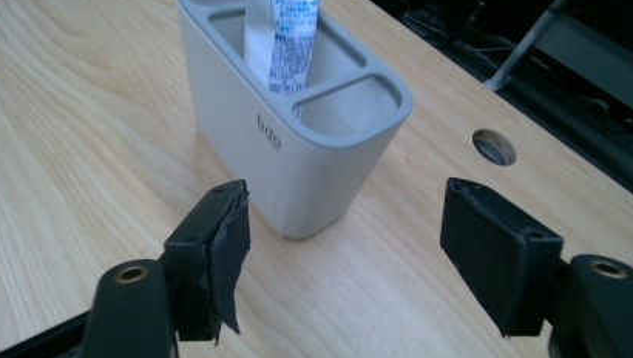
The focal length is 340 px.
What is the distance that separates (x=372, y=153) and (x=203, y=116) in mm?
135

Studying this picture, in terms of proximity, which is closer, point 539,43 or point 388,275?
point 388,275

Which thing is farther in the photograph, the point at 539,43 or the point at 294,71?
the point at 539,43

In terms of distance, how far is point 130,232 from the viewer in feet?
0.726

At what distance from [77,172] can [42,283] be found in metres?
0.079

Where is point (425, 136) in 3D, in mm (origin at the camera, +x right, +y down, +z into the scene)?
(110, -43, 337)

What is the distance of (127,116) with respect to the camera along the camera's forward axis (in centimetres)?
27.2

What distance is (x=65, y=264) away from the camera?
202mm

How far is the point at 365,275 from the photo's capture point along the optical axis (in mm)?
240

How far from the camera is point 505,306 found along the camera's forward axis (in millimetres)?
72

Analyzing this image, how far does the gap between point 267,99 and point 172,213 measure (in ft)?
0.400

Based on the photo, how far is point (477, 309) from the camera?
0.802 feet

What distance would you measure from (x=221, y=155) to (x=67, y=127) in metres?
0.119

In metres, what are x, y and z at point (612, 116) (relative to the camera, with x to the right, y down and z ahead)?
(1.547, -0.327, 1.729)

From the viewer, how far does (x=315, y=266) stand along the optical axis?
236 mm

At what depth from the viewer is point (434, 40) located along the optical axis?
179.4cm

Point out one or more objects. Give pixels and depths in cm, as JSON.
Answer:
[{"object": "tube", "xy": [286, 39], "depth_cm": 17.9}, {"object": "holder", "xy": [292, 138], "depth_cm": 16.1}]

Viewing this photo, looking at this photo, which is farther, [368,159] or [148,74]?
[148,74]
